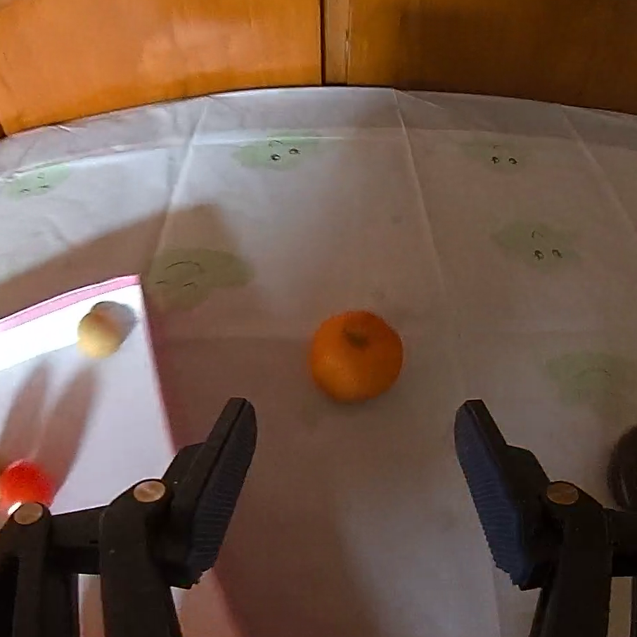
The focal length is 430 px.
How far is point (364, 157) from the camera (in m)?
0.295
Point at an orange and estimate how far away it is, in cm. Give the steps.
Location: (355, 355)
Edge pixels: (308, 356), (403, 356)
Apparent size = 403 - 308 = 95 px
True size ≈ 3.9 cm
Distance = focal length · true size / apparent size = 430 · 3.9 / 95 = 17.7 cm
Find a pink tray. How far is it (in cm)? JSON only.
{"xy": [27, 319], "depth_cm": 17.2}
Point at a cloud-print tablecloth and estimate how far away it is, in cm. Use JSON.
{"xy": [427, 223], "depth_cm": 25.9}
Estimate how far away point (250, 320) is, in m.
0.211
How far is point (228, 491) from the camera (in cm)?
8.6
